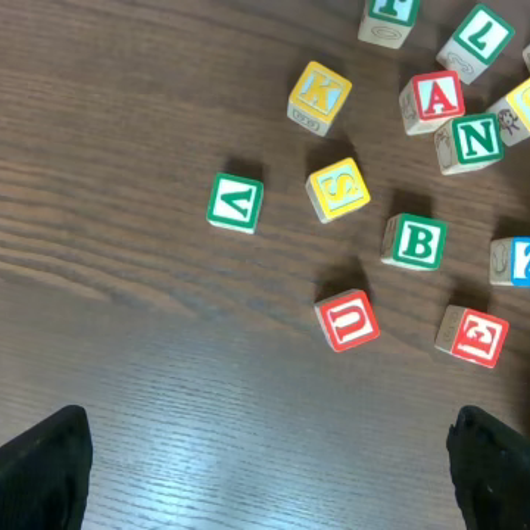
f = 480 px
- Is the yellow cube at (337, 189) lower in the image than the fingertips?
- Nope.
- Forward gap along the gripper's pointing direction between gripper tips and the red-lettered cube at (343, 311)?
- Close to 18.0 centimetres.
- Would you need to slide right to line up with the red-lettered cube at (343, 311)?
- Yep.
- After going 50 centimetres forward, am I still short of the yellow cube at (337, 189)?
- Nope.
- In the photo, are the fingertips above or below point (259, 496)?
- In the photo, the fingertips are above point (259, 496).
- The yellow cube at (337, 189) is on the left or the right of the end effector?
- Right, I think.
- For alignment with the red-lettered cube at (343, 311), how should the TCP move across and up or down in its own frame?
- Shift 4.7 centimetres to the right and 8.2 centimetres down.
